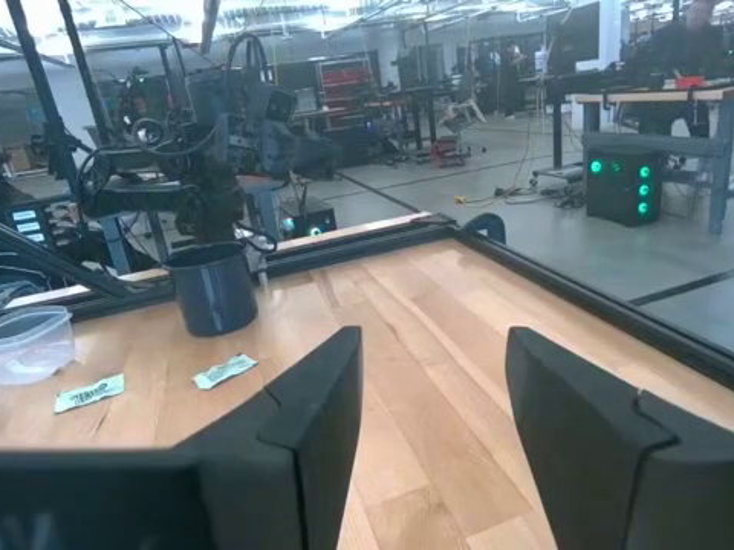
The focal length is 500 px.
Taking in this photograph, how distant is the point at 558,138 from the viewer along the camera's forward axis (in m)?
4.18

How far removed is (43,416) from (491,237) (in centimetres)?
62.6

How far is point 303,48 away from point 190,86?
4.43m

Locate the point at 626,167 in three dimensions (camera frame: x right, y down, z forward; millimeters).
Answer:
(1807, -751, 3363)

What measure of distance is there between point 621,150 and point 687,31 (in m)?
0.86

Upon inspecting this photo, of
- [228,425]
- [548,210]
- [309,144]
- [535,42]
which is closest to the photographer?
[228,425]

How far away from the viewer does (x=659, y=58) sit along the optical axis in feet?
10.82

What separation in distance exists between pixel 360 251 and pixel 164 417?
16.51 inches

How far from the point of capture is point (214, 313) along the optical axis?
58.7 centimetres

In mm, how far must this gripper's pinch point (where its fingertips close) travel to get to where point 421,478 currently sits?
258

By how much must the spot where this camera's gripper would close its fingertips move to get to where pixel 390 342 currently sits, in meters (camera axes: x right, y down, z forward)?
(0.008, 0.052, 0.413)

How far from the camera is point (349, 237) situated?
0.85m

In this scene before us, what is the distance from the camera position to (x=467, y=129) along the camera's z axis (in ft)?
16.55

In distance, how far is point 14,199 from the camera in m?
1.75

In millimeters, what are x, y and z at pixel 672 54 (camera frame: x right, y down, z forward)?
(2076, -1504, 3251)

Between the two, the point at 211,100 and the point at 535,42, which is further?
the point at 535,42

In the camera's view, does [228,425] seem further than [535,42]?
No

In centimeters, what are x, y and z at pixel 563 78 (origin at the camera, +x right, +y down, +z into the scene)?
(158.2, -158.0, 391.3)

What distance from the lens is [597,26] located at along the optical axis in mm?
3610

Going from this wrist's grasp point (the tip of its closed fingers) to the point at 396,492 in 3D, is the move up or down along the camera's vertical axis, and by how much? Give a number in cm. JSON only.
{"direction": "down", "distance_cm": 12.5}

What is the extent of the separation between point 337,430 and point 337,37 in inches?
200.13

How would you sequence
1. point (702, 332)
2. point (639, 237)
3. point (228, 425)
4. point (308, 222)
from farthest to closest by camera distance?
point (639, 237), point (308, 222), point (702, 332), point (228, 425)

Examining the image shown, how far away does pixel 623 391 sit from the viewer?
2.84 inches

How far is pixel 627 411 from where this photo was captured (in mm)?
66

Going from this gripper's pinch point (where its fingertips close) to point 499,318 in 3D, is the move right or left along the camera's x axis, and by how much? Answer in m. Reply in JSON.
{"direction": "right", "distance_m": 0.128}

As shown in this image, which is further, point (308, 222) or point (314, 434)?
point (308, 222)

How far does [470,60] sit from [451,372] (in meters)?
4.96
